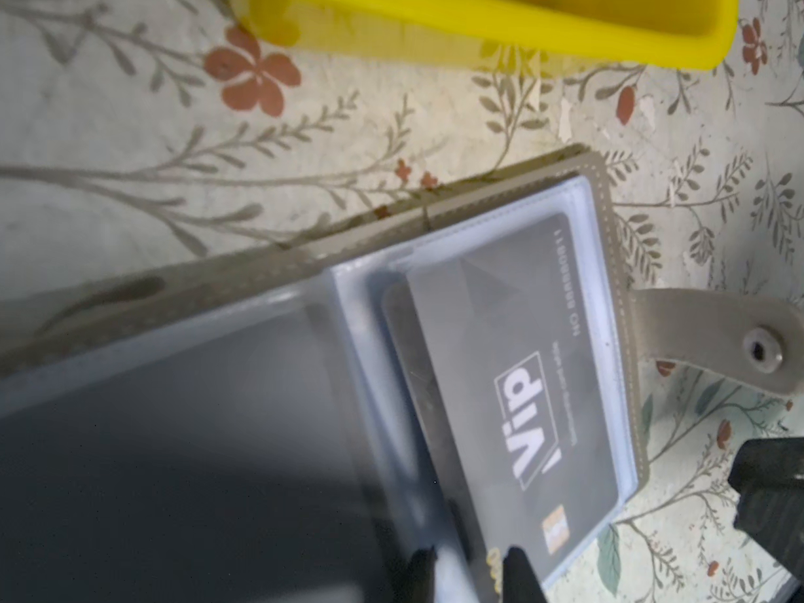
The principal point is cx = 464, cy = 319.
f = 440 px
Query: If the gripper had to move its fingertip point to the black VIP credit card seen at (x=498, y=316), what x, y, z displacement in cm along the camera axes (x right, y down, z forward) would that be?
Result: 0.8, -5.3, 0.7
